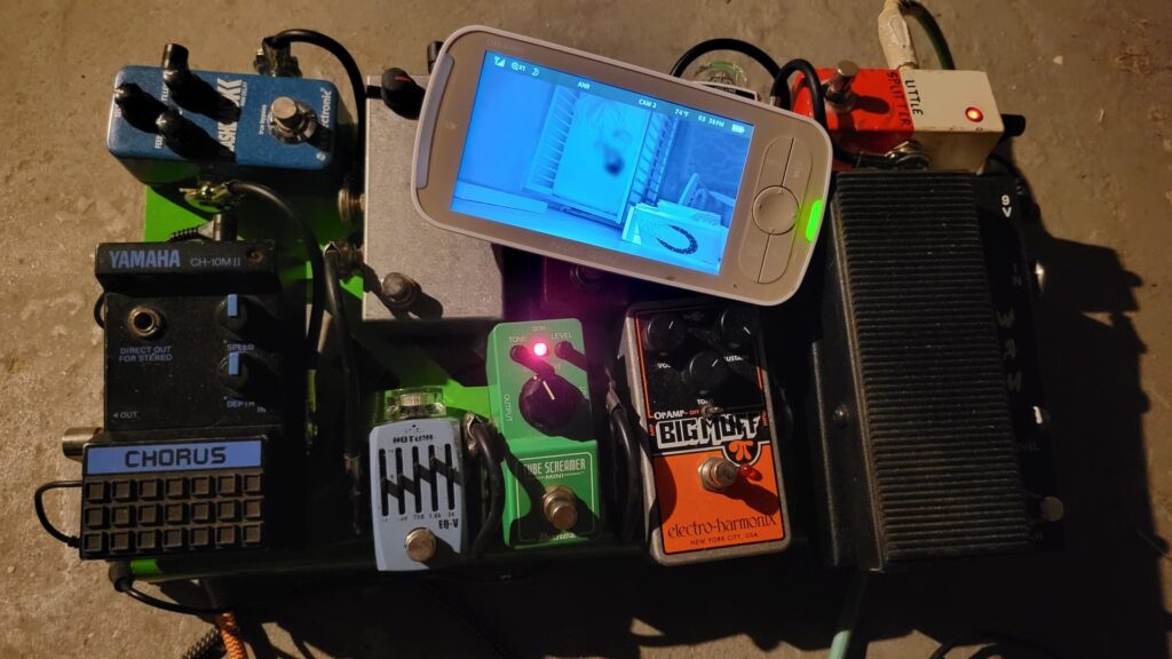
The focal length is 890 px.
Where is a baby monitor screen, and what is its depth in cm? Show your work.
Location: (601, 165)
Endpoints: (468, 129), (735, 201)
Span in the image = sqrt((735 - 468)^2 + (201 - 129)^2) = 277 px
True span ≈ 11.3 cm
Distance = focal length * true span / span in the image = 890 * 11.3 / 277 = 36.3 cm
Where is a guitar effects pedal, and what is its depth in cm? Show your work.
Location: (704, 431)
Endpoints: (683, 302), (726, 556)
Span in the image = sqrt((726 - 683)^2 + (556 - 302)^2) = 258 px
True span ≈ 10.8 cm
Distance = focal length * true span / span in the image = 890 * 10.8 / 258 = 37.3 cm
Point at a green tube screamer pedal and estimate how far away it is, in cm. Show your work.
Location: (545, 431)
Endpoints: (533, 322), (556, 545)
Span in the image = sqrt((556 - 533)^2 + (545 - 322)^2) = 224 px
True span ≈ 9.0 cm
Distance = focal length * true span / span in the image = 890 * 9.0 / 224 = 35.8 cm
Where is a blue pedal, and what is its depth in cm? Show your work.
Location: (222, 126)
Endpoints: (109, 126), (337, 126)
Span in the image = 337 - 109 = 228 px
True span ≈ 9.7 cm
Distance = focal length * true span / span in the image = 890 * 9.7 / 228 = 37.9 cm
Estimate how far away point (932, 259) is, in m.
0.364
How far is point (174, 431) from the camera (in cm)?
34.4
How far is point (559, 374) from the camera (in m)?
0.366
